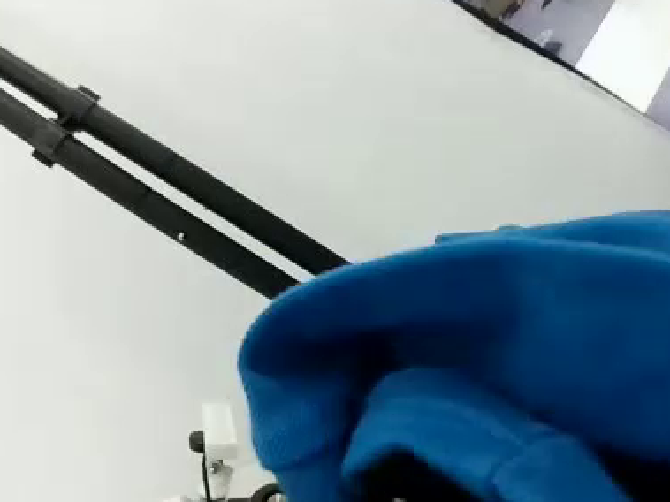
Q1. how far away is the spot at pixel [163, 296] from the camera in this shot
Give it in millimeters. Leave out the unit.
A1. 624

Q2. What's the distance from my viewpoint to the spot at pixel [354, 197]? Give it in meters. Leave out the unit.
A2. 0.738

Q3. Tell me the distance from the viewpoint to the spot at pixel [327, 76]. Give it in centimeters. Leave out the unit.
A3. 75.1

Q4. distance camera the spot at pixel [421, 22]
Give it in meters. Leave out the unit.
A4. 0.816

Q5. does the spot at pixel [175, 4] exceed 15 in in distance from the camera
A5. Yes

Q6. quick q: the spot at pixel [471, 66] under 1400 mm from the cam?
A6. Yes

